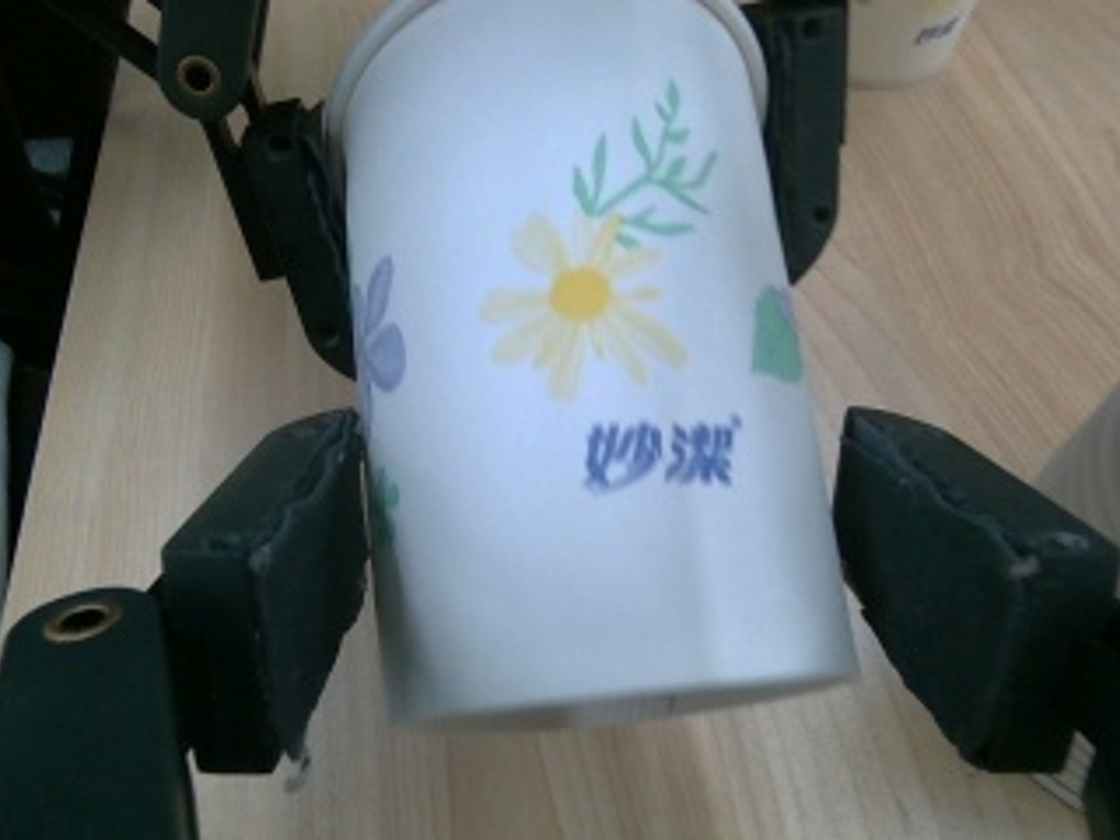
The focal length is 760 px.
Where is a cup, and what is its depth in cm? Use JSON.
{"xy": [607, 586], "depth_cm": 6.9}
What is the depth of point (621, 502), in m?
0.070
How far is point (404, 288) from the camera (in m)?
0.079
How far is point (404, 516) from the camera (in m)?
0.079
